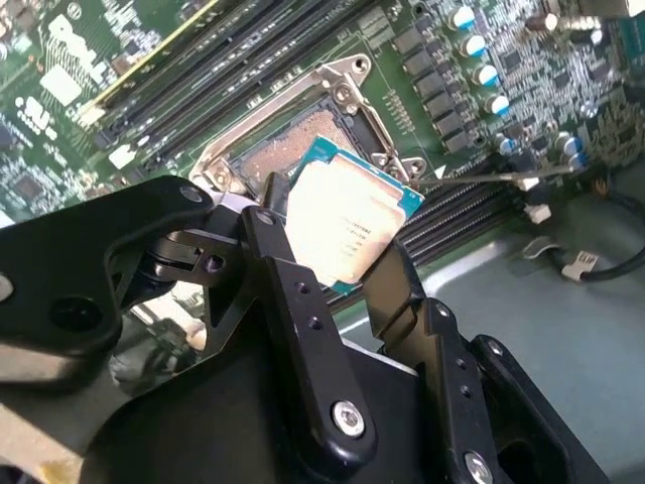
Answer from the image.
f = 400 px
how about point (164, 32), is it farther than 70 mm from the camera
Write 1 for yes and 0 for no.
1

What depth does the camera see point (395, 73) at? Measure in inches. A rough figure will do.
about 7 in

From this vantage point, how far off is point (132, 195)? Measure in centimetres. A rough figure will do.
about 9 cm

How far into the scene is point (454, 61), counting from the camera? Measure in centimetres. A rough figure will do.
about 18 cm

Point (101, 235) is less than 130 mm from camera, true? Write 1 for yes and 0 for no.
1

